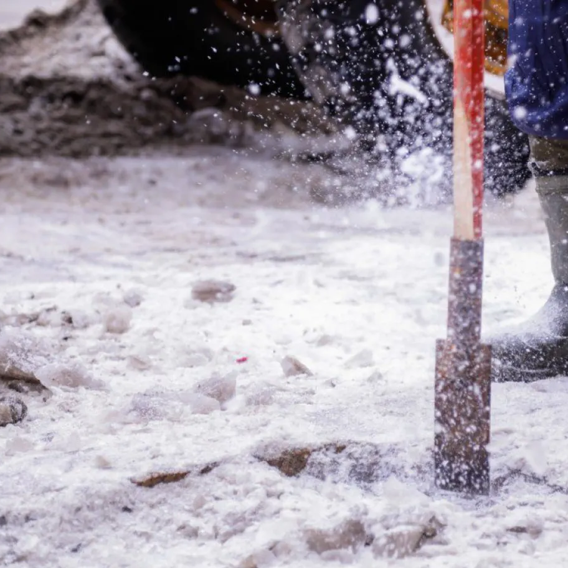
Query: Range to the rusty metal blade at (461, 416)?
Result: about 155.0 centimeters
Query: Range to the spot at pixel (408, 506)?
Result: about 153.2 centimeters
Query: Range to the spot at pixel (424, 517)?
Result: about 150.3 centimeters
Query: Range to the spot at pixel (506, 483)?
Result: about 160.7 centimeters
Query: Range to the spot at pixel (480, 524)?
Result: about 151.2 centimeters
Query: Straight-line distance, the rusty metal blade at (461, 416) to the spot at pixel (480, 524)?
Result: about 12.2 centimeters
